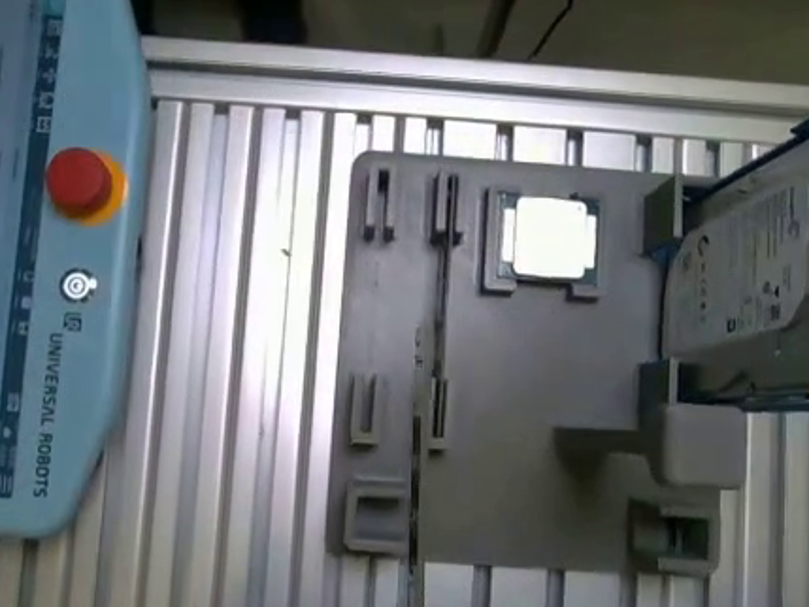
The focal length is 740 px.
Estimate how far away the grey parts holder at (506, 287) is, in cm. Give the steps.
True span ≈ 21.6 cm
Edge pixels: (530, 566), (558, 167)
Span in pixels = √((558 - 530)² + (566 - 167)²) = 400 px
Depth = focal length × true span / span in pixels = 740 × 21.6 / 400 = 40.0 cm
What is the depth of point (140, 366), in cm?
40.2
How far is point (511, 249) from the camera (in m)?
0.390
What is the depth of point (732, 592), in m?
0.397
